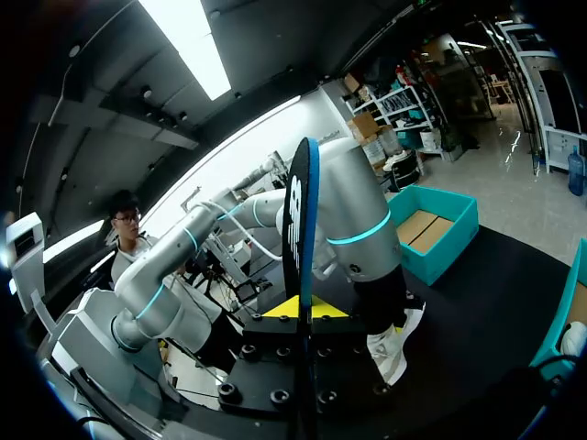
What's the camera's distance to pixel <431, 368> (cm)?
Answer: 28.7 cm
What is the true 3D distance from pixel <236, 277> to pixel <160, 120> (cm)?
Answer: 272.7 cm
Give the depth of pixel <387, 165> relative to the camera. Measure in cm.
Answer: 153.1 cm
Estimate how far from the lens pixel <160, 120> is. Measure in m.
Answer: 2.052 m
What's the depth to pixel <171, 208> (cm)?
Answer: 424.4 cm
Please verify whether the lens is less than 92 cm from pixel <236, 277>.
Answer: No
